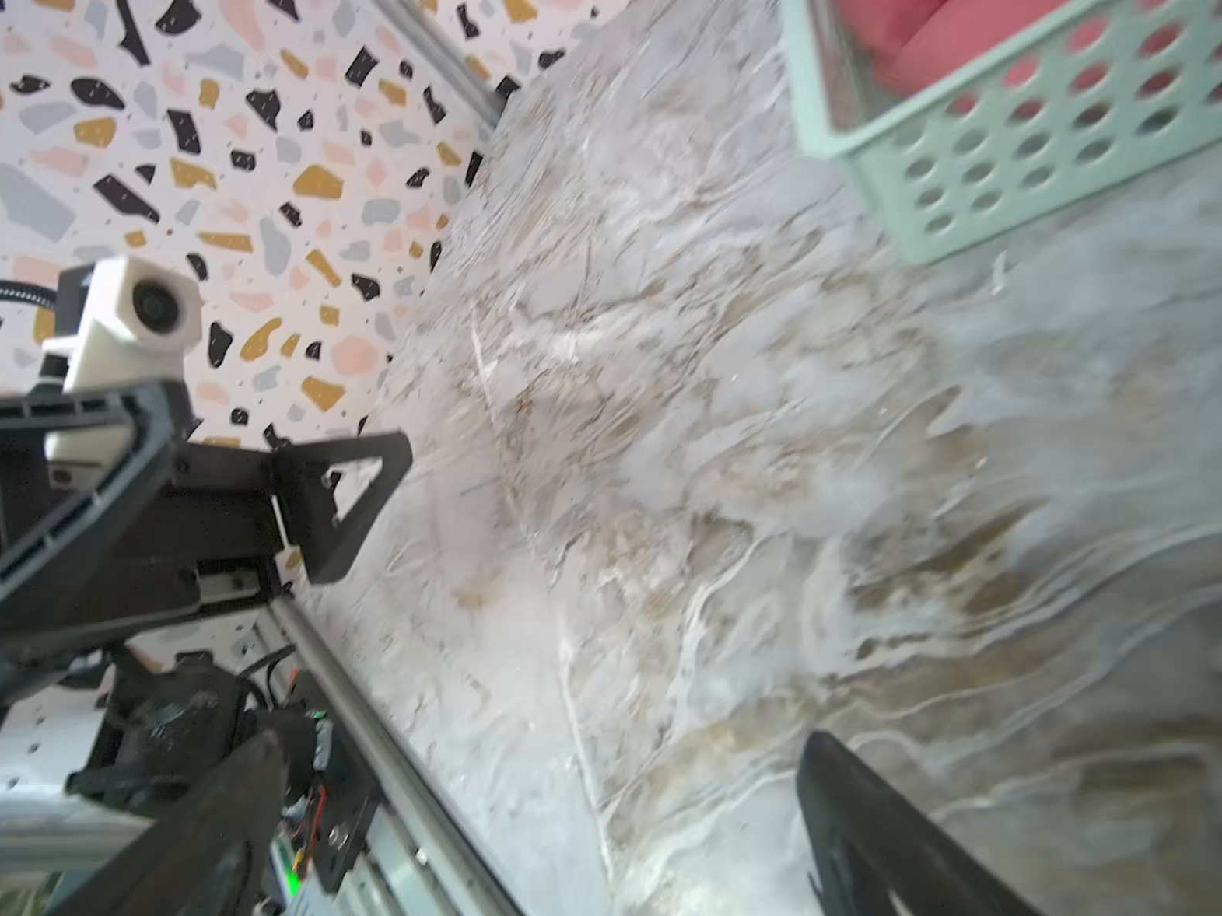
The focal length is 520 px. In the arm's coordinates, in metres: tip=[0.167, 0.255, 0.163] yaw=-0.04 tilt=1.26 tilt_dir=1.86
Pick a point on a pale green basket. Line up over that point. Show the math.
Pale green basket: pixel (964, 160)
Spot straight below the gripper: (844, 819)
Error right in the image: about 0.123 m
Error up in the image: about 0.174 m
Image right, in the arm's axes = (cos(yaw), sin(yaw)) = (cos(-0.04), sin(-0.04)) = (0.999, -0.040)
Image up, in the arm's axes = (-sin(yaw), cos(yaw)) = (0.040, 0.999)
Move = error right * image right + error up * image up = 0.123 * (0.999, -0.040) + 0.174 * (0.040, 0.999) = (0.130, 0.169) m
Goal = tip + move = (0.167, 0.255) + (0.130, 0.169) = (0.297, 0.424) m
Distance to move = sqrt(0.130^2 + 0.169^2) = 0.213 m
Lined up before moving (within 0.02 m)? 0.213 >= 0.02, so no
